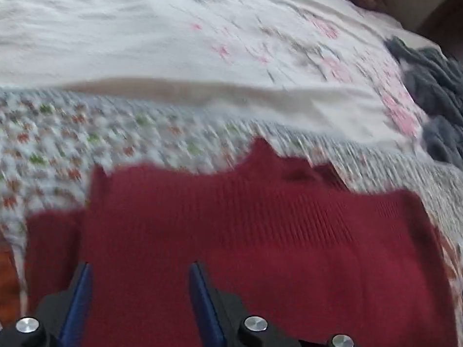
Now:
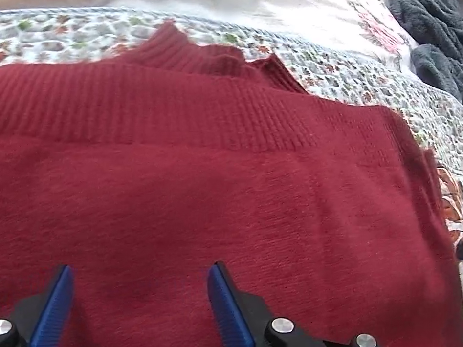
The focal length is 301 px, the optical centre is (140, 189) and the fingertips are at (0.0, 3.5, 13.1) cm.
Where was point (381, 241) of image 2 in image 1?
[393, 302]
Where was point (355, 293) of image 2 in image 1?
[373, 342]
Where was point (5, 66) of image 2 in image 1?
[138, 164]
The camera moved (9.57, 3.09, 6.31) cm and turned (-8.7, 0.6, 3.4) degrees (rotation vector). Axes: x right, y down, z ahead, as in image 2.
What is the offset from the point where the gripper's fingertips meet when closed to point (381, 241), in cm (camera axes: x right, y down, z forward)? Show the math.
In image 1: (393, 302)
Lens distortion: too large to triangulate
Depth by eye ~ 16.7 cm
Right of the camera ~ 17.8 cm
Down from the camera ~ 3.8 cm
Offset = (right, down, depth) - fingertips = (17.8, 3.8, 16.7) - (0.0, 3.5, 13.1) = (17.8, 0.3, 3.6) cm
If I closed now, would that point be between the fingertips? no
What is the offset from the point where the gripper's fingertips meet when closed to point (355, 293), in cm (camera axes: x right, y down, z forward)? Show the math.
In image 1: (373, 342)
Lens distortion: too large to triangulate
Depth by eye ~ 14.2 cm
Right of the camera ~ 13.2 cm
Down from the camera ~ 6.4 cm
Offset = (right, down, depth) - fingertips = (13.2, 6.4, 14.2) - (0.0, 3.5, 13.1) = (13.2, 2.9, 1.1) cm
If I closed now, would that point be between the fingertips? no
